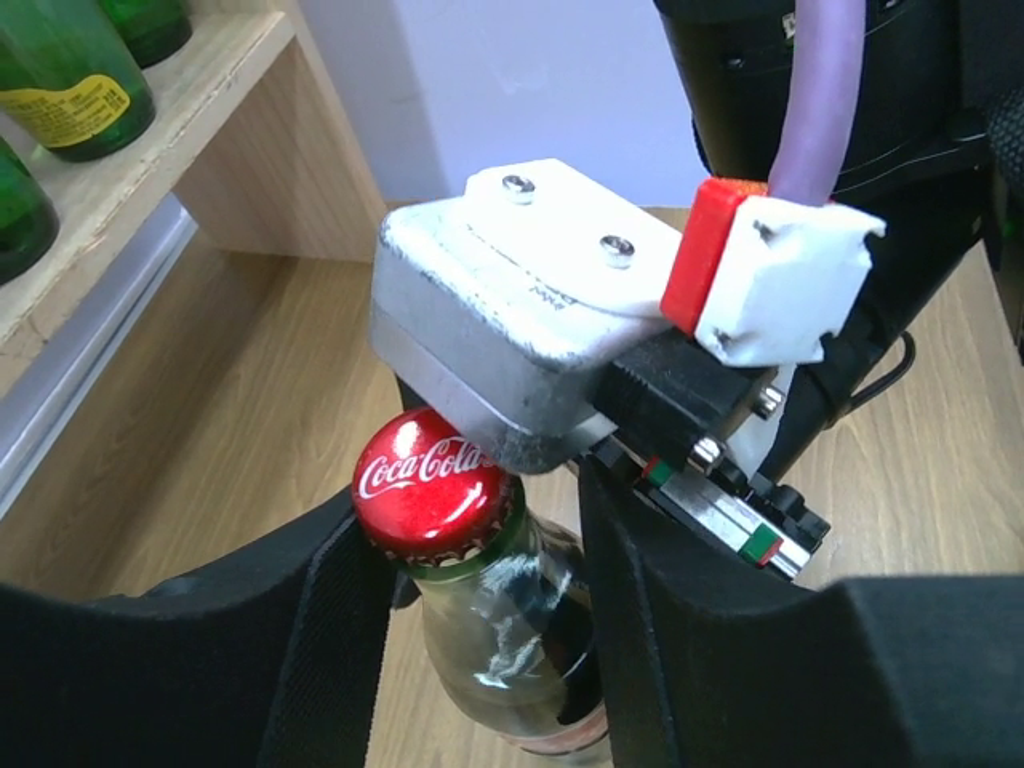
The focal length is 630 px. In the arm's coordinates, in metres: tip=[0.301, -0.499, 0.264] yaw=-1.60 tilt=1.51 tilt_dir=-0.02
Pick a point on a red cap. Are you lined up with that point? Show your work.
Red cap: pixel (432, 496)
Going straight down, the gripper lands at: (585, 683)
Gap right in the image ≈ 0.002 m
Gap up in the image ≈ -0.030 m (measured parallel to the ground, though from here the point appears above the landing spot)
Image right, in the arm's axes = (cos(yaw), sin(yaw)) = (cos(-1.60), sin(-1.60)) = (-0.029, -1.000)
Image up, in the arm's axes = (-sin(yaw), cos(yaw)) = (1.000, -0.029)
Move = gap right * image right + gap up * image up = 0.002 * (-0.029, -1.000) + (-0.030) * (1.000, -0.029) = (-0.030, -0.001) m
Goal = tip + move = (0.301, -0.499) + (-0.030, -0.001) = (0.271, -0.500) m
Distance to move = sqrt((-0.030)^2 + (-0.001)^2) = 0.030 m
Lined up (within 0.02 m)? 0.030 >= 0.02, so no
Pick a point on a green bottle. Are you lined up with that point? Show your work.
Green bottle: pixel (72, 84)
Going straight down, the gripper lands at: (585, 683)
Gap right in the image ≈ -0.193 m
Gap up in the image ≈ 0.204 m
Image right, in the arm's axes = (cos(yaw), sin(yaw)) = (cos(-1.60), sin(-1.60)) = (-0.029, -1.000)
Image up, in the arm's axes = (-sin(yaw), cos(yaw)) = (1.000, -0.029)
Move = gap right * image right + gap up * image up = -0.193 * (-0.029, -1.000) + 0.204 * (1.000, -0.029) = (0.210, 0.187) m
Goal = tip + move = (0.301, -0.499) + (0.210, 0.187) = (0.511, -0.312) m
Distance to move = sqrt(0.210^2 + 0.187^2) = 0.281 m
Lined up (within 0.02 m)? 0.281 >= 0.02, so no
